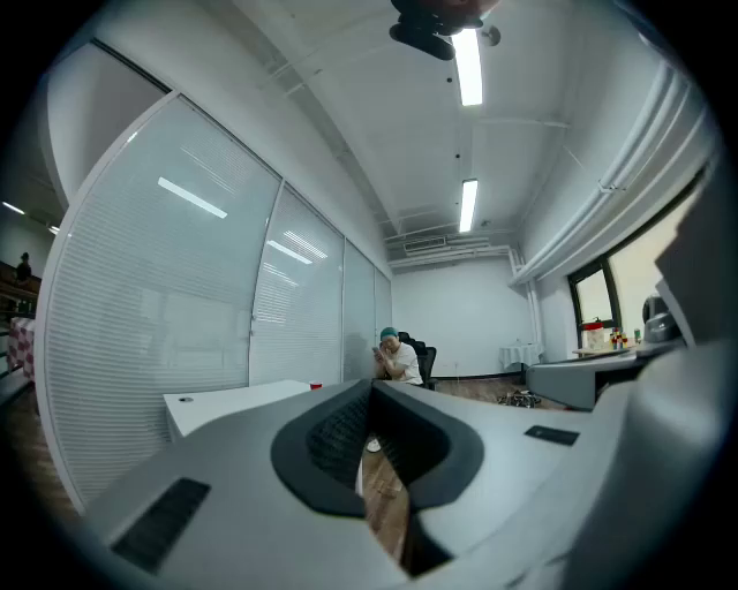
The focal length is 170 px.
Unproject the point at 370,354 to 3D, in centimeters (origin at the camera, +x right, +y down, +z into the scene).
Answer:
(5.7, 95.9, 250.0)

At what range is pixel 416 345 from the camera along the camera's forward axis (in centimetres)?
200.0

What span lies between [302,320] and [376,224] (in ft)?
9.139

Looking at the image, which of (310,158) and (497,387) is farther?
(497,387)

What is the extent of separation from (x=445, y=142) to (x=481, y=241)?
223.3cm

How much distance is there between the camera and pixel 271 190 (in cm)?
114.8

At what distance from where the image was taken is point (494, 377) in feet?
9.107

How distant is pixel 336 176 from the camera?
2.123 m

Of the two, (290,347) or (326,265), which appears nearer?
(290,347)

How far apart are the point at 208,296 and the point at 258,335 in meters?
0.390

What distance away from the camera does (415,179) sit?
2.423 m

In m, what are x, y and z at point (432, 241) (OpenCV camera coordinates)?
(1.410, -1.050, 3.494)

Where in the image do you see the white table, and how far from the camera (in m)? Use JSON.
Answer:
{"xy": [230, 403], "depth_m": 0.545}

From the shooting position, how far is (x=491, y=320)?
3.123 m

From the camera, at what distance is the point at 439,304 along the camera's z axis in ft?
12.057

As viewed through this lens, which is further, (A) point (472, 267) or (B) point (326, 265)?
(A) point (472, 267)

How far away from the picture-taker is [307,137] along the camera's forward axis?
1564mm

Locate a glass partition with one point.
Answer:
(173, 299)

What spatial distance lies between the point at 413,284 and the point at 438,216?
1632 mm

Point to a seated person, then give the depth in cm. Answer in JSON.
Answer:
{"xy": [398, 357], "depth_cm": 160.4}
